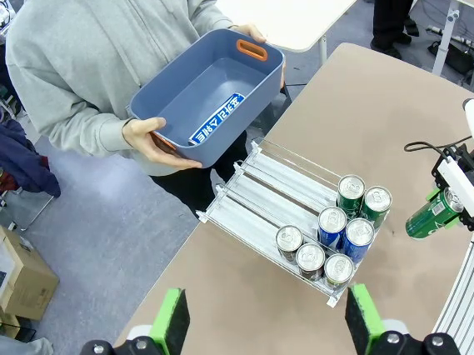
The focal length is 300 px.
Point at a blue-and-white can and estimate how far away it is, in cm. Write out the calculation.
Location: (331, 217)
Edge pixels: (318, 224), (343, 230)
Size in the image = √((343 - 318)² + (230 - 224)²) = 26 px
Actual size ≈ 4.6 cm
Distance from the camera = focal length · actual size / size in the image = 300 · 4.6 / 26 = 53.1 cm
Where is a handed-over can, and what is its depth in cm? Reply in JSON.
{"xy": [445, 207], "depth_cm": 41.7}
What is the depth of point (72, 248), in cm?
179.4
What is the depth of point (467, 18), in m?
2.169
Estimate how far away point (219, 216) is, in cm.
71.8
